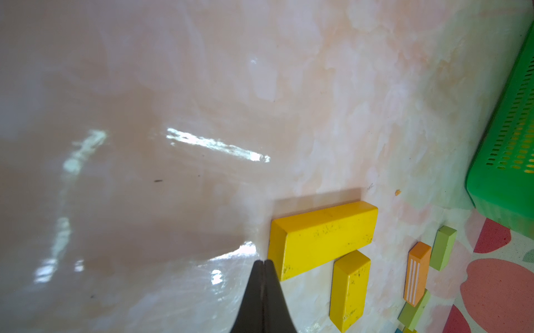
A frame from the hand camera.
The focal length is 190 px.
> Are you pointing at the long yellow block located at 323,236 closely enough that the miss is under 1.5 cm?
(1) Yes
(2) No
2
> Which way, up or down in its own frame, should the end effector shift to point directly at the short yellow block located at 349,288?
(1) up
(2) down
2
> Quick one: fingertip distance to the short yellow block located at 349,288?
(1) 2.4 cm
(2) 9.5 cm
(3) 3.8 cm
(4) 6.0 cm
2
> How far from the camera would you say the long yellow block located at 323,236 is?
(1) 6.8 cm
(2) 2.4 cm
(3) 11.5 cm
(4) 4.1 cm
3
